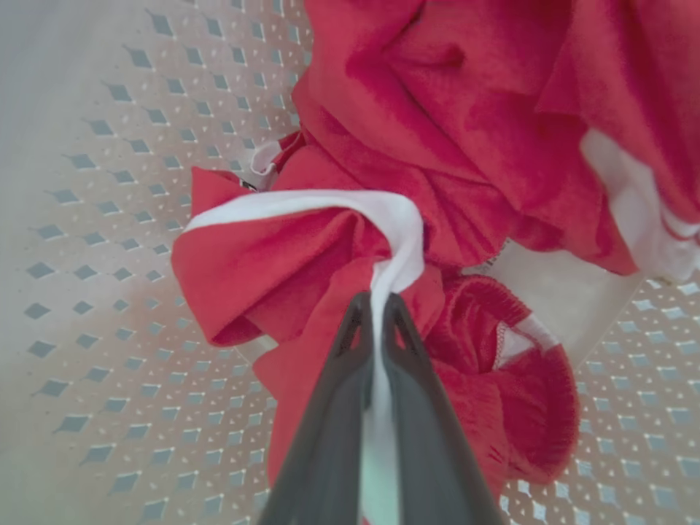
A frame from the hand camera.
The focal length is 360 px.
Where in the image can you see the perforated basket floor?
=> (101, 292)
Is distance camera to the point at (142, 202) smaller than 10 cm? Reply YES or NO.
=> NO
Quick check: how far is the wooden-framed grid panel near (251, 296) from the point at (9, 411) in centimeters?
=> This photo doesn't show any wooden-framed grid panel.
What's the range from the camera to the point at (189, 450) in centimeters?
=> It's 16.7 cm away.
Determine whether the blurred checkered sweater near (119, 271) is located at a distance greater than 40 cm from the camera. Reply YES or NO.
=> I can't see the blurred checkered sweater here.
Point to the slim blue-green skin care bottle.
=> I'd need a view that shows the slim blue-green skin care bottle, and this one doesn't.
